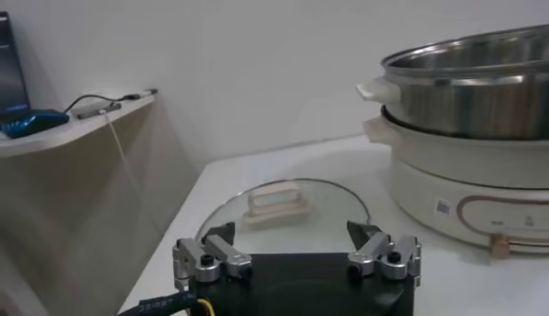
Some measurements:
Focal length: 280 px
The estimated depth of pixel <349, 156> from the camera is 642 mm.
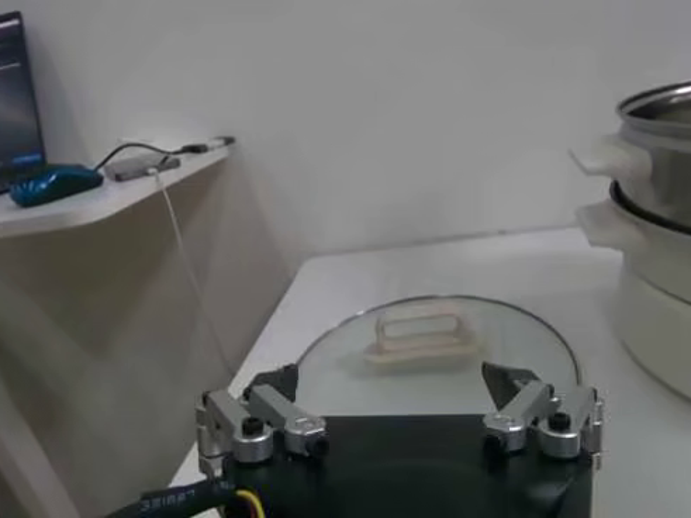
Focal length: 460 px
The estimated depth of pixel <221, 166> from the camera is 785 mm.
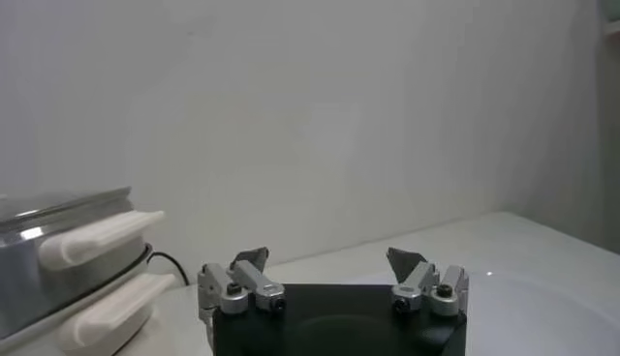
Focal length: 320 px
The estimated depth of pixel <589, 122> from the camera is 589 mm.
